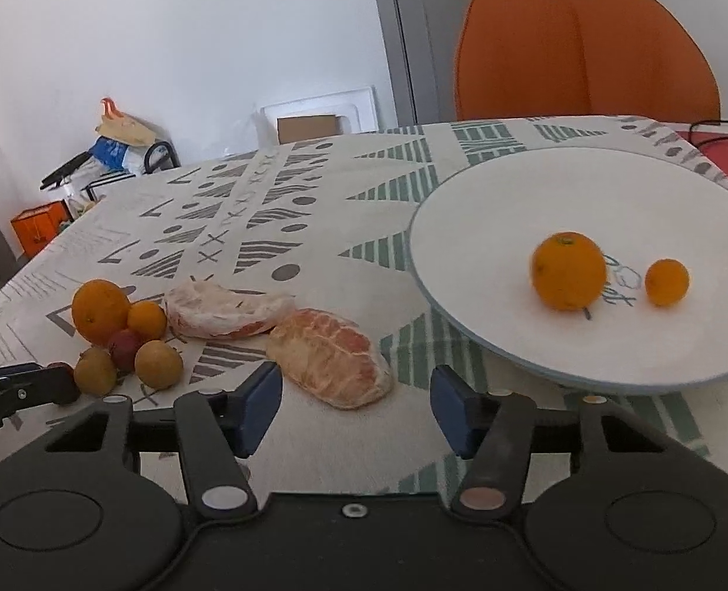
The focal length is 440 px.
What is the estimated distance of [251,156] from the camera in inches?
18.92

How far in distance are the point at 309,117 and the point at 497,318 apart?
1577 mm

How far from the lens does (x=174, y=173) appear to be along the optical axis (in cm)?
50.7

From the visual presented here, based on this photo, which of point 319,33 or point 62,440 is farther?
point 319,33

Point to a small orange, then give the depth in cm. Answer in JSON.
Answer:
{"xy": [666, 282], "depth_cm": 17.6}

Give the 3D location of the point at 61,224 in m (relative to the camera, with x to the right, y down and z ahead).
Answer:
(-1.589, -0.351, 1.891)

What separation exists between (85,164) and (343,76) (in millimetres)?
1239

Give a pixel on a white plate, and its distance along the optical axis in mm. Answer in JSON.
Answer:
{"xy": [519, 185], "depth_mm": 260}

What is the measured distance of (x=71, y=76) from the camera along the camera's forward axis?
1.541 meters

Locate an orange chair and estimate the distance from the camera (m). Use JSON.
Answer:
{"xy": [587, 53], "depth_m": 0.586}

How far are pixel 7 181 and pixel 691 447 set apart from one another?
2.998 m

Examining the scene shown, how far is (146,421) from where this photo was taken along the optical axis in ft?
0.275

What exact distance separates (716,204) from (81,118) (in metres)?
2.308

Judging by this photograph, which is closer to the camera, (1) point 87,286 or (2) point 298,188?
(1) point 87,286

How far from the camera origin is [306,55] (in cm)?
147.2

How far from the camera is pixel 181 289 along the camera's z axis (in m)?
0.257

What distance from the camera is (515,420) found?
0.081 m

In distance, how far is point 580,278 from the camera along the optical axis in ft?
0.596

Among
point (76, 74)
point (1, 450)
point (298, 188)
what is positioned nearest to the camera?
point (1, 450)

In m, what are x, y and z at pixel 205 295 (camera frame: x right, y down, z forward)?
(-0.093, 0.001, 0.247)
